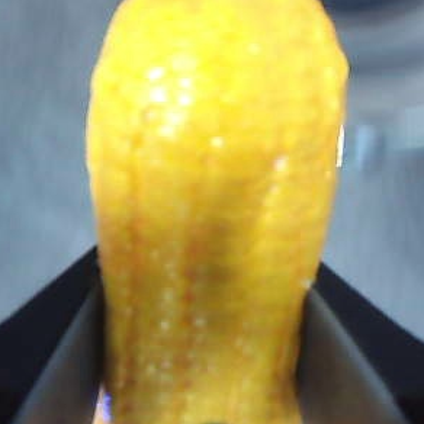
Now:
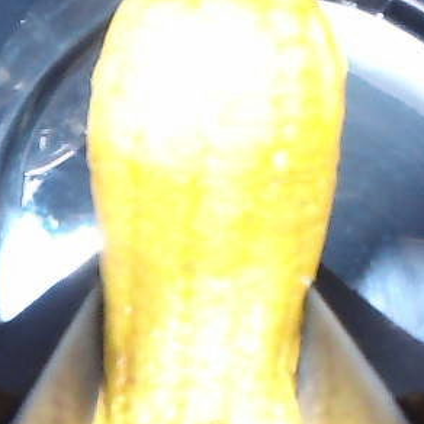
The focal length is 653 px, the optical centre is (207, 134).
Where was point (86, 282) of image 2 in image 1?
on the gripper
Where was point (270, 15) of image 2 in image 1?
moved
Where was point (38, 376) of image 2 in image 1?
on the gripper
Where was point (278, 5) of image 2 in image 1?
moved
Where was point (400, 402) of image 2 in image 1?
on the gripper
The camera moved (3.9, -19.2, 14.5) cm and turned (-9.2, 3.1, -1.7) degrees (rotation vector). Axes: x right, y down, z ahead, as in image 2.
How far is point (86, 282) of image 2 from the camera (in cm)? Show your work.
In image 1: it moves with the camera, so can't triangulate
Depth ≈ 10.9 cm
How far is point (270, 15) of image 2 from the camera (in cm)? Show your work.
In image 1: it moved, so can't triangulate
Depth ≈ 9.4 cm
